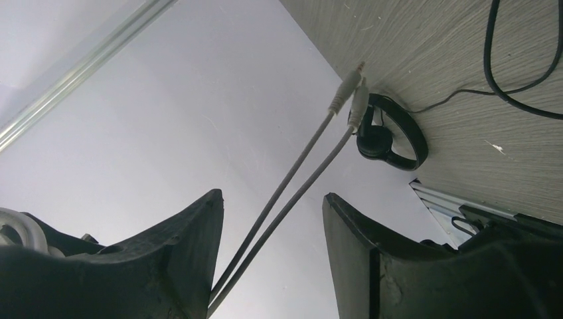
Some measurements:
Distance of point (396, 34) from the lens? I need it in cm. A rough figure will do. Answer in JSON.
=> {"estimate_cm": 32}
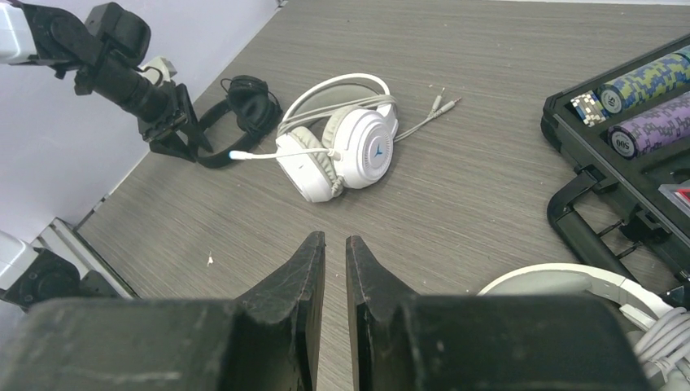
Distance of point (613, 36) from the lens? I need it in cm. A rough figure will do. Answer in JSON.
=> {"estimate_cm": 47}
